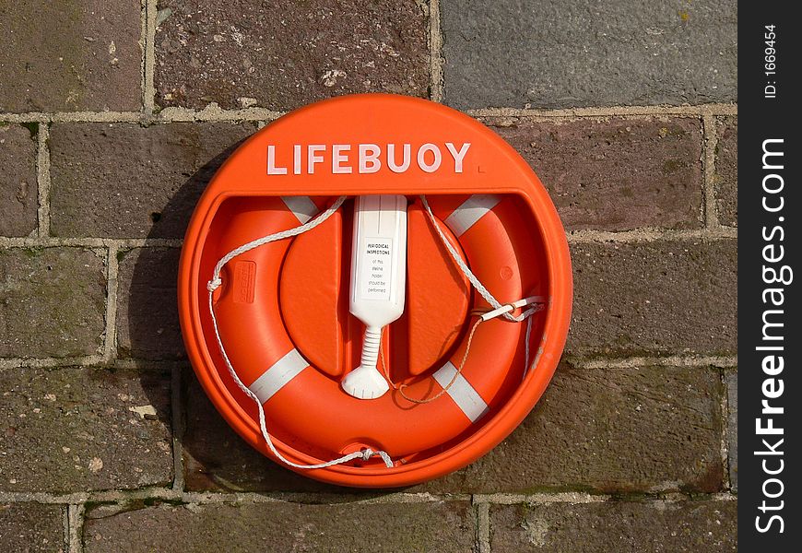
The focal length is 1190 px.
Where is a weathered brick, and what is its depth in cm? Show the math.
Pixel: (540, 450)
Edge pixels: (186, 461), (721, 428)
Apparent span = sqrt((721 - 186)**2 + (461 - 428)**2) = 536 px
Real span ~ 110.5 cm
Depth = focal length * real span / apparent span = 1190 * 110.5 / 536 = 245.3 cm
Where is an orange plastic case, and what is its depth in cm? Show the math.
Pixel: (317, 288)
Edge pixels: (248, 141), (505, 434)
Apparent span = sqrt((505 - 248)**2 + (434 - 141)**2) = 390 px
Real span ~ 75.1 cm
Depth = focal length * real span / apparent span = 1190 * 75.1 / 390 = 229.2 cm
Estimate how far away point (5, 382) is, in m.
2.510
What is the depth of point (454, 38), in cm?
247.2
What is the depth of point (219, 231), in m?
2.375
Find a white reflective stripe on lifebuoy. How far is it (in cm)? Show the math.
Pixel: (278, 375)
Edge pixels: (255, 394), (301, 357)
Apparent span = sqrt((301 - 255)**2 + (394 - 357)**2) = 59 px
Real span ~ 11.5 cm
Depth = focal length * real span / apparent span = 1190 * 11.5 / 59 = 231.9 cm
